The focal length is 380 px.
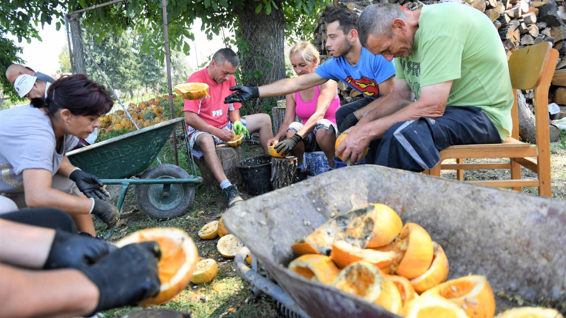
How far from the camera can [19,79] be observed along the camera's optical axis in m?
3.69

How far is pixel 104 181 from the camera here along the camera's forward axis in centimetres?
315

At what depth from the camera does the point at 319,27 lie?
579 centimetres

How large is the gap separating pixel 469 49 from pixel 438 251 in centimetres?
144

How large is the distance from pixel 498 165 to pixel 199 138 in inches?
105

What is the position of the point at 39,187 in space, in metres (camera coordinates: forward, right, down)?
(2.10, -1.34, 0.16)

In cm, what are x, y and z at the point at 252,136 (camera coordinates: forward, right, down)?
(530, -43, -31)

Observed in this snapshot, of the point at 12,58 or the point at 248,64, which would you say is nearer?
the point at 248,64

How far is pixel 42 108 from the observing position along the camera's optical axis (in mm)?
2262

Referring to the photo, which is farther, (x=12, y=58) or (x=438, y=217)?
(x=12, y=58)

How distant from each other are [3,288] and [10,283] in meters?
0.02

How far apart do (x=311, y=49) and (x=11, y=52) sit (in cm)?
728

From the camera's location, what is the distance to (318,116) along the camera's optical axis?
3648 mm

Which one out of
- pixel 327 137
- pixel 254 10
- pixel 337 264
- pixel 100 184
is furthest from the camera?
pixel 254 10

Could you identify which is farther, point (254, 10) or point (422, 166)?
point (254, 10)

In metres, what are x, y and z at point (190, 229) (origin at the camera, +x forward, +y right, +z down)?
(3.26, -0.79, 0.61)

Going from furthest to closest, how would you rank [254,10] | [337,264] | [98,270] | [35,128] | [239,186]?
[254,10], [239,186], [35,128], [337,264], [98,270]

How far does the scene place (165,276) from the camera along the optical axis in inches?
46.6

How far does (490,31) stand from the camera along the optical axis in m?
2.38

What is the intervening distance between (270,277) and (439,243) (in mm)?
758

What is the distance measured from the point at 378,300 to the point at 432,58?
5.47 feet

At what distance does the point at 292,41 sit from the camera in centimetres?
823

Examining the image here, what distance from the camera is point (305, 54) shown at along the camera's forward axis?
3.70 meters
